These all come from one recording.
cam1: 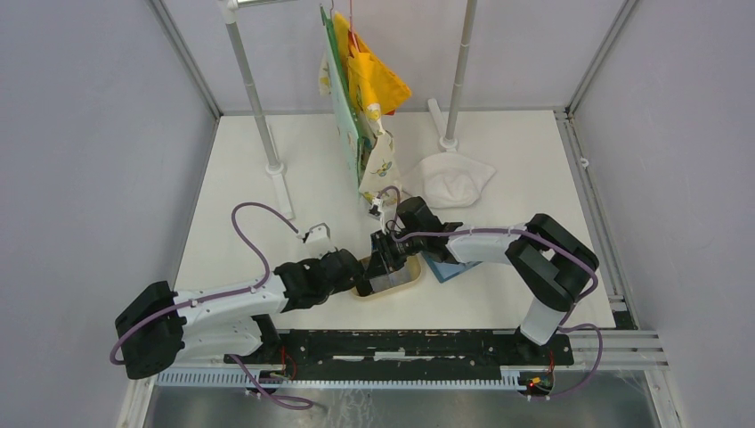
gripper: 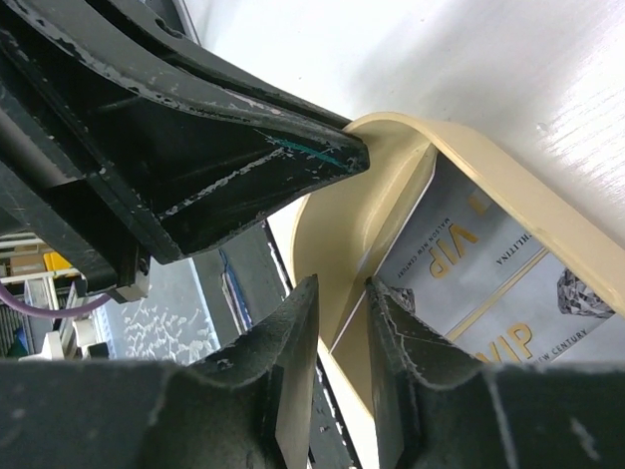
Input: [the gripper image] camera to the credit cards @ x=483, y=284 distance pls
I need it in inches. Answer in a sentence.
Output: The estimated depth of the credit cards @ x=483, y=284 from the camera is 6.1 inches.
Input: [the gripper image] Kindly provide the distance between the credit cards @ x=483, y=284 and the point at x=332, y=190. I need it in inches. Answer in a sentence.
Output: Going straight from the credit cards @ x=483, y=284 to the point at x=332, y=190 covers 2.7 inches.
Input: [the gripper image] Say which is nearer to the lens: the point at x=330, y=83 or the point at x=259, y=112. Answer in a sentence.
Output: The nearer to the camera, of the point at x=330, y=83 and the point at x=259, y=112, is the point at x=259, y=112.
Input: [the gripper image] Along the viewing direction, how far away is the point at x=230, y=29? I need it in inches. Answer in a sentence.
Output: The camera is separated from the point at x=230, y=29 by 11.8 inches.
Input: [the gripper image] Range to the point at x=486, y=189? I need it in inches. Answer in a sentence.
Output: Relative to the camera, the point at x=486, y=189 sits at a depth of 4.4 inches.
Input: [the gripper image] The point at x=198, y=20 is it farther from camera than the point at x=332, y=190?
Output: Yes.
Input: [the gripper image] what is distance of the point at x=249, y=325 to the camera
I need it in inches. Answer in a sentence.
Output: The camera's distance to the point at x=249, y=325 comes out to 12.6 inches.
